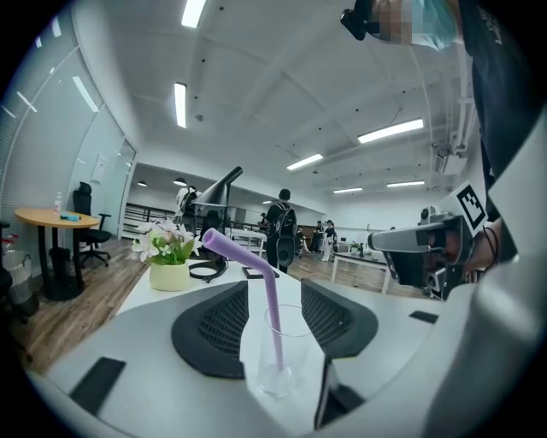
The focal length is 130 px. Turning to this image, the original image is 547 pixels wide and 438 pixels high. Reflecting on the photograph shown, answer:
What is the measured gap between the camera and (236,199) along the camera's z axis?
5.32 m

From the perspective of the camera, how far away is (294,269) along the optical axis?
3287mm

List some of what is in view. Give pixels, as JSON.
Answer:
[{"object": "purple bent straw", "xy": [273, 312]}, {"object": "clear cup", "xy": [282, 351]}]

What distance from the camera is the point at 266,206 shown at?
5948 mm

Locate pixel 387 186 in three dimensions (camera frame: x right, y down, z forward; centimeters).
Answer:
(461.7, -130.4, 425.6)

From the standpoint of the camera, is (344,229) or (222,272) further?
(344,229)

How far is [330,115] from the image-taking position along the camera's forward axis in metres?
2.44

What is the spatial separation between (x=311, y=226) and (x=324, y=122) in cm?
438.0

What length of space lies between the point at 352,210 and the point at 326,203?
1.47 metres

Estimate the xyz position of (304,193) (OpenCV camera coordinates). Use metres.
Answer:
(1.381, -1.167, 5.927)

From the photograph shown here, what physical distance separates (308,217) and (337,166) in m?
2.67

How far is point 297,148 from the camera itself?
3895 millimetres

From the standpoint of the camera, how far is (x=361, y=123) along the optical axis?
2339mm

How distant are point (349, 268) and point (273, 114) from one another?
16.448 feet

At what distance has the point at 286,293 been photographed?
42.9cm

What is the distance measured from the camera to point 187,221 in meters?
2.19

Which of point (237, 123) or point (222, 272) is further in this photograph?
point (237, 123)
